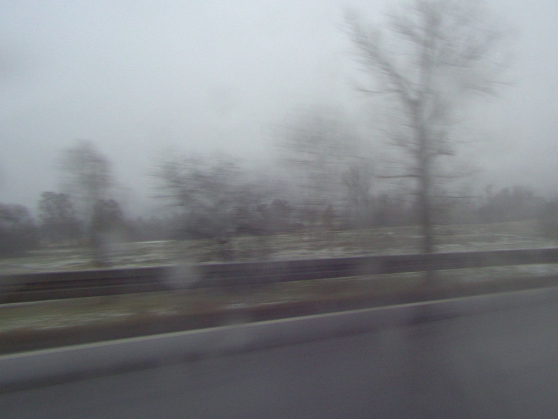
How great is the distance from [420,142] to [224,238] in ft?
55.4

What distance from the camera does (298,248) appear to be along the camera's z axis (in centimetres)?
1378

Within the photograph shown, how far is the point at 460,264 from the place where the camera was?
7.85 metres

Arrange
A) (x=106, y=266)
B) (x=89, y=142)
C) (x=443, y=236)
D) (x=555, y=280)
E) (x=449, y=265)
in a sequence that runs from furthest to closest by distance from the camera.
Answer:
(x=89, y=142) > (x=443, y=236) > (x=555, y=280) > (x=449, y=265) > (x=106, y=266)

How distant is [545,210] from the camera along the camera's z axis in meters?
41.6

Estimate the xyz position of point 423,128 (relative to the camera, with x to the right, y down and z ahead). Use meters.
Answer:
(10.23, -5.56, 29.21)

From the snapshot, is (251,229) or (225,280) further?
(251,229)

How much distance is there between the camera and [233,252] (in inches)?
1320

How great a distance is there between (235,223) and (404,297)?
2903 cm

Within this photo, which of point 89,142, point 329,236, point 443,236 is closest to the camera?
point 329,236

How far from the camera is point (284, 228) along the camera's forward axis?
603 inches

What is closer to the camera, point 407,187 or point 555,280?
point 555,280

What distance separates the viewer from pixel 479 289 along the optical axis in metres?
7.66

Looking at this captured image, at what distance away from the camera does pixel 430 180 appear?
2926 cm

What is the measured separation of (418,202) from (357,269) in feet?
79.5

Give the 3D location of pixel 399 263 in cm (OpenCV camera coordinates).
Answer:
(211, 91, 722)

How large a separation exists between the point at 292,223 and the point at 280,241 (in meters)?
1.40

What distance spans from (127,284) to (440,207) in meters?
27.7

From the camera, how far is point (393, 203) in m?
12.7

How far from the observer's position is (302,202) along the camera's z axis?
14399mm

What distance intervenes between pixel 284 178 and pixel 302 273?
280 inches

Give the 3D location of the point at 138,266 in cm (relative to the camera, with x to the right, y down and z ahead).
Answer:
(-173, 67, 529)

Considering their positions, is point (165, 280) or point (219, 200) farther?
point (219, 200)
